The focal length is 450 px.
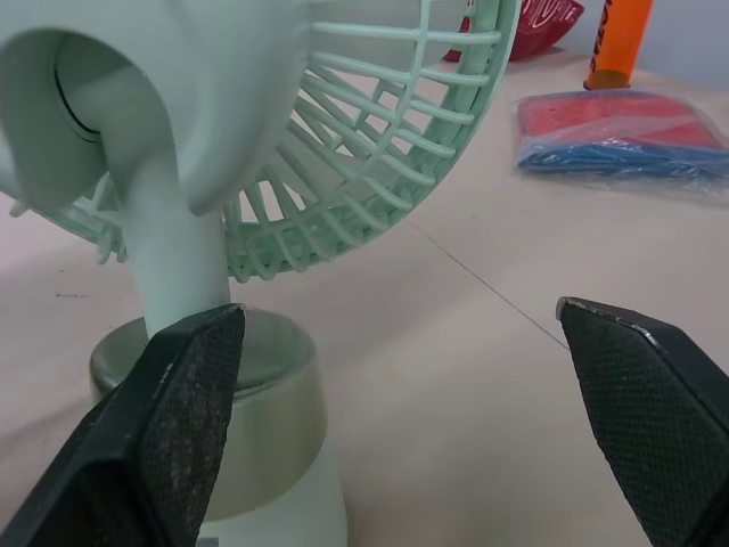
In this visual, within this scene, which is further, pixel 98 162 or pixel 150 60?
pixel 98 162

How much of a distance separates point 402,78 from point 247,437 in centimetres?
8.7

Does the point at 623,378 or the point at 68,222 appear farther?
the point at 68,222

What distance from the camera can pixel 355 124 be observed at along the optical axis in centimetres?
11.0

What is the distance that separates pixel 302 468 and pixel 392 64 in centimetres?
10.3

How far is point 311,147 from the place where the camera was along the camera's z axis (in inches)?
4.25

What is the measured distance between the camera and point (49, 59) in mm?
68

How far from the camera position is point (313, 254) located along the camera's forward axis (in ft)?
0.407

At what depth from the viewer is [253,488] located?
10.8cm

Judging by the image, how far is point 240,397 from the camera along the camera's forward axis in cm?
9.9

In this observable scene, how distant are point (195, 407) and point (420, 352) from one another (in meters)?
0.186

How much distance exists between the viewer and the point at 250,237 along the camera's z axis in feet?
0.400

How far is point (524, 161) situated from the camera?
0.364m

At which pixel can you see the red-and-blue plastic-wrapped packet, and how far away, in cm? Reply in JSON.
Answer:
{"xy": [620, 132], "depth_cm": 36.2}

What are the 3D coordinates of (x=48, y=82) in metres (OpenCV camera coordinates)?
(-0.050, -0.030, 0.070)

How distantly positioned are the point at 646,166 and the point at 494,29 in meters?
0.306

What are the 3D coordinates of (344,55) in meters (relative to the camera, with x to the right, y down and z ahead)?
(-0.004, -0.045, 0.092)

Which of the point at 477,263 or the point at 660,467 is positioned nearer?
the point at 660,467
